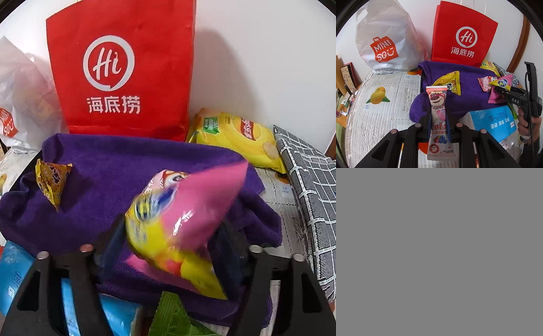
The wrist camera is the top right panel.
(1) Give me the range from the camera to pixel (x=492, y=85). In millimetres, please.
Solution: 229 millimetres
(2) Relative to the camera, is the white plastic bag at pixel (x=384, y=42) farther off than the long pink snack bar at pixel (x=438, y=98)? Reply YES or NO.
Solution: YES
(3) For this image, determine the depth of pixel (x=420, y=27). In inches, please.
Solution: 10.4 inches
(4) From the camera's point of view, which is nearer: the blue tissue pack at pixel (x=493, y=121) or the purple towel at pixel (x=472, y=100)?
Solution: The blue tissue pack
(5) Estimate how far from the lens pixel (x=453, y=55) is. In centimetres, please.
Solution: 27.9 centimetres
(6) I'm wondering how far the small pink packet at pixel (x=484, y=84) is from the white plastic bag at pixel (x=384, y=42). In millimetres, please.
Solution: 369 millimetres
